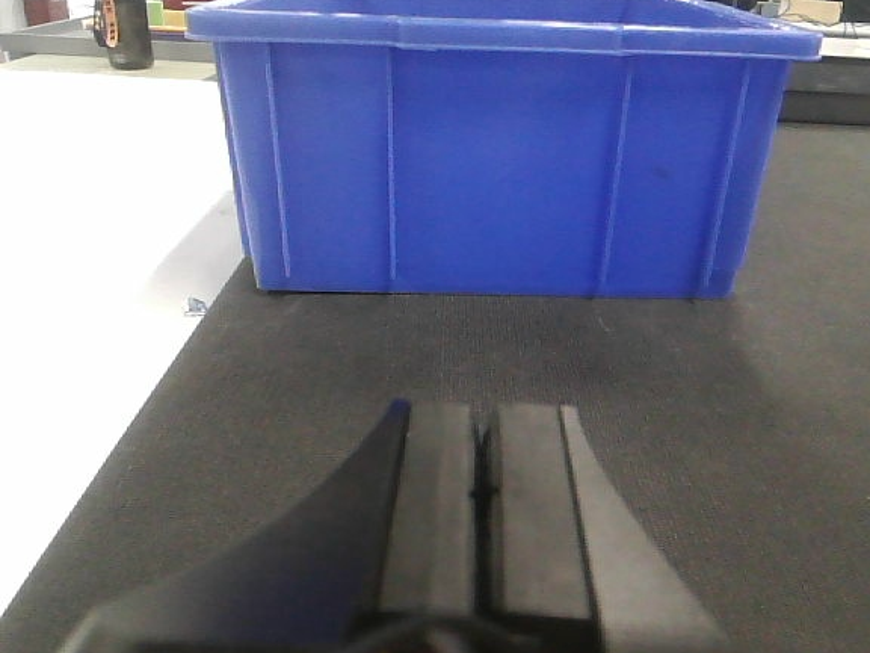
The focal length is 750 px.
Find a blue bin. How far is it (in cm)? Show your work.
Location: (441, 135)
Opposite edges: (228, 131), (768, 140)
Apparent size = √((768 − 228)² + (140 − 131)²) = 540 px
Real size ≈ 31.7 cm
Distance from the camera = focal length × real size / apparent size = 750 × 31.7 / 540 = 44.0 cm
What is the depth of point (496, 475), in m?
0.101
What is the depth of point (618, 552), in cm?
8.8
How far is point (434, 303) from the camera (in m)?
0.474
